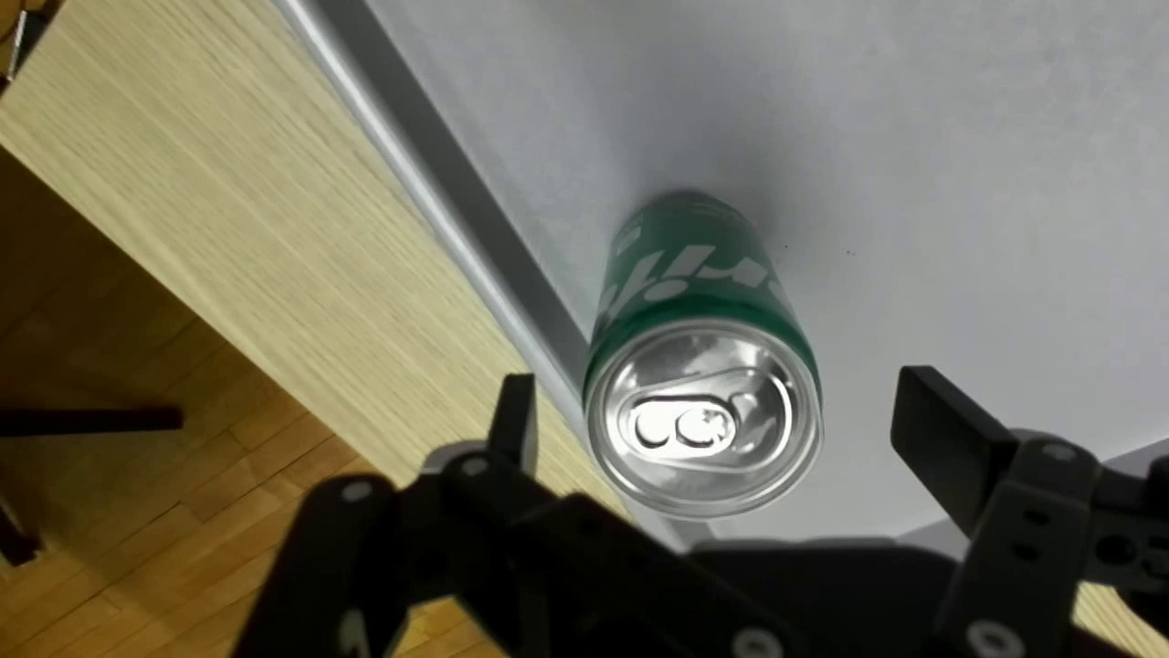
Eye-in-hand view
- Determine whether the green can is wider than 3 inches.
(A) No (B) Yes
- A
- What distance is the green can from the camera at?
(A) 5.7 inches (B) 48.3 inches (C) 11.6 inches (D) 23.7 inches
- A
